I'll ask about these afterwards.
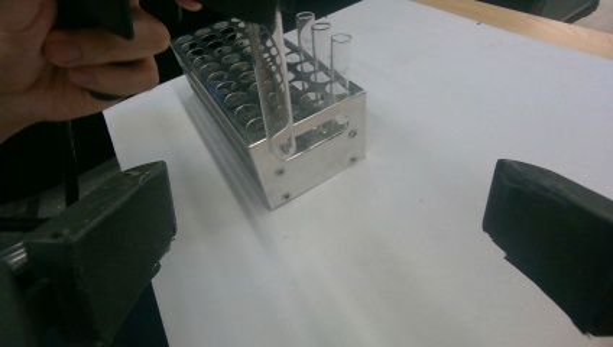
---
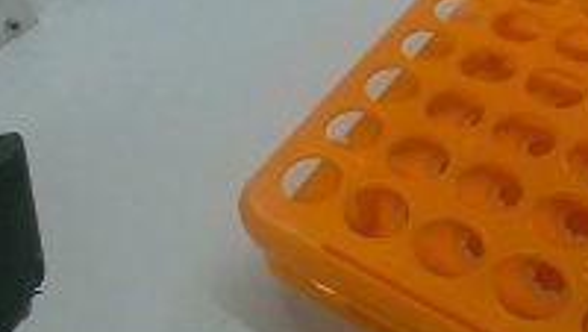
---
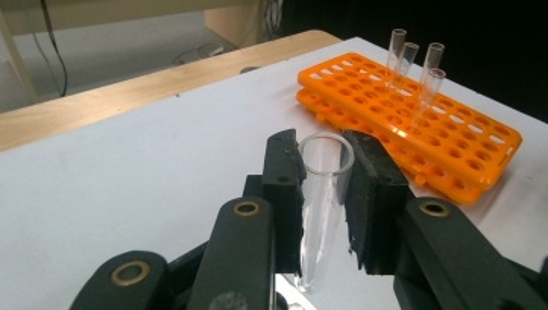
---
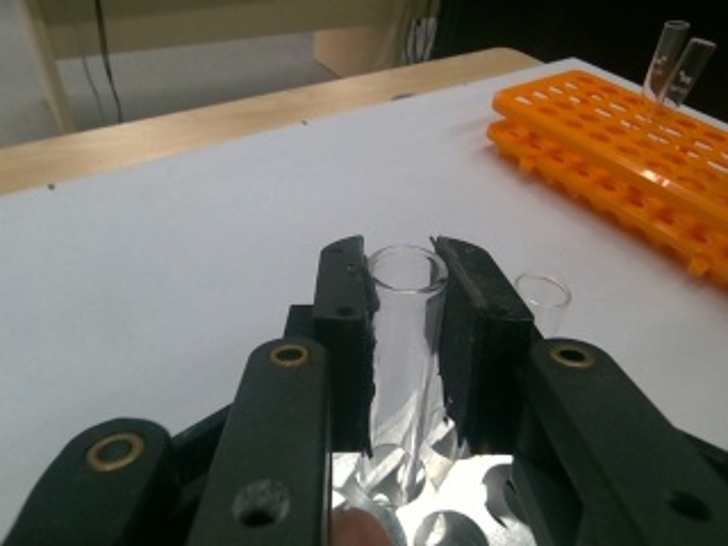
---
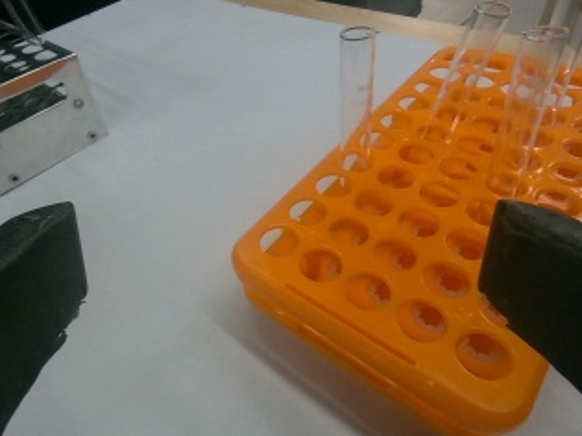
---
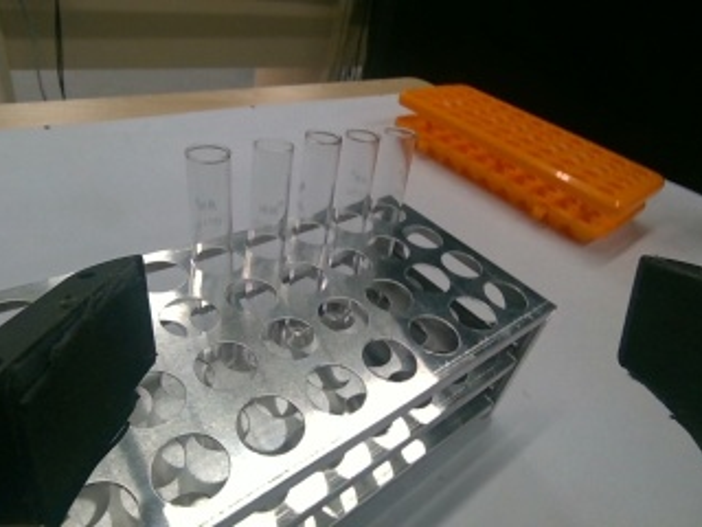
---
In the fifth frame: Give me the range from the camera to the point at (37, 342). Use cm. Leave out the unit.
6.5
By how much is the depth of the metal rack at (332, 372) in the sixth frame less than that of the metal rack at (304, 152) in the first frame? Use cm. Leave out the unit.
9.9
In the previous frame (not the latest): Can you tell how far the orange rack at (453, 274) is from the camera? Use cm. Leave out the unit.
17.1
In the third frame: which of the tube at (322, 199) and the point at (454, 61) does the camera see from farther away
point at (454, 61)
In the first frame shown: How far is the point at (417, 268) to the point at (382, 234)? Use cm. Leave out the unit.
3.4
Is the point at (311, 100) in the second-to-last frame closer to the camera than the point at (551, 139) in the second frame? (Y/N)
N
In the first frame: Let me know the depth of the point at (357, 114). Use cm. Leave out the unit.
25.5
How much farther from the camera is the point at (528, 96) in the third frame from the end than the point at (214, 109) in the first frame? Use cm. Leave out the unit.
10.5
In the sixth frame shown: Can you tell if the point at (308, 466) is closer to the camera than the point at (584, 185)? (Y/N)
Y
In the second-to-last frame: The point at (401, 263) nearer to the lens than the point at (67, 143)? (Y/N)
Y
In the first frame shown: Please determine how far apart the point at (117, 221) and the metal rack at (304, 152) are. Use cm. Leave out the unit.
18.9
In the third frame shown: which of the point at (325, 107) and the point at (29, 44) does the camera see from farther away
point at (29, 44)
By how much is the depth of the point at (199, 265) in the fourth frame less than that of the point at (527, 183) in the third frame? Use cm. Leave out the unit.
8.4
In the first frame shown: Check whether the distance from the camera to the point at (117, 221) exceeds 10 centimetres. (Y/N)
N
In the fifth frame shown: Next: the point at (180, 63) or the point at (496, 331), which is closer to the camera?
point at (496, 331)
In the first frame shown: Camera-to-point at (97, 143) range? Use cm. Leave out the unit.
115.4
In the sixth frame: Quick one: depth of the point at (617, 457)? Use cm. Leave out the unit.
24.2
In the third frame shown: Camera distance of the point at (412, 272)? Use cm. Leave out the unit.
7.5
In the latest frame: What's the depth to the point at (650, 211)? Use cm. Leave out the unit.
50.9
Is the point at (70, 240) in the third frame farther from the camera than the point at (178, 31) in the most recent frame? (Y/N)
N
